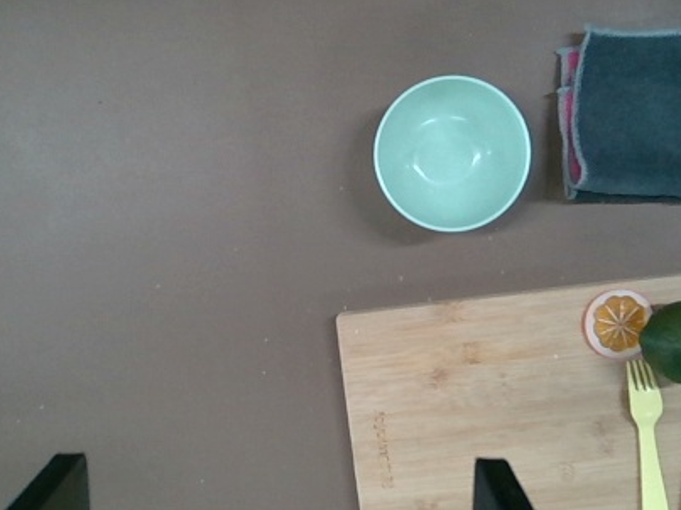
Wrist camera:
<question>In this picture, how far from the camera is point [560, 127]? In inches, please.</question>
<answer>21.0 inches</answer>
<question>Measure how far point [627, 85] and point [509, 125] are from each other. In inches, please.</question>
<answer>4.3 inches</answer>
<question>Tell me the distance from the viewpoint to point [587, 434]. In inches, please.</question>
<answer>22.0 inches</answer>
